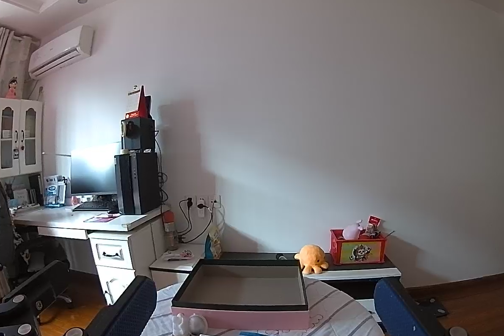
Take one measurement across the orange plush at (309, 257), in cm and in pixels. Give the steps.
Physical size ≈ 18.0 cm
Edge pixels: (304, 246), (319, 274)
Size in pixels = √((319 - 304)² + (274 - 246)²) = 32 px
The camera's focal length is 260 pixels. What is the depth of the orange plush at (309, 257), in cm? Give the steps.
Distance = focal length · physical size / size in pixels = 260 · 18.0 / 32 = 146.2 cm
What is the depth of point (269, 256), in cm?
163.5
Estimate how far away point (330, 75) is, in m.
1.515
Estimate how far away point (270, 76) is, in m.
1.548
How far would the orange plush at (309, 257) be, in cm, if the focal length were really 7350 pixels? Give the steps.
Distance = focal length · physical size / size in pixels = 7350 · 18.0 / 32 = 4134.4 cm
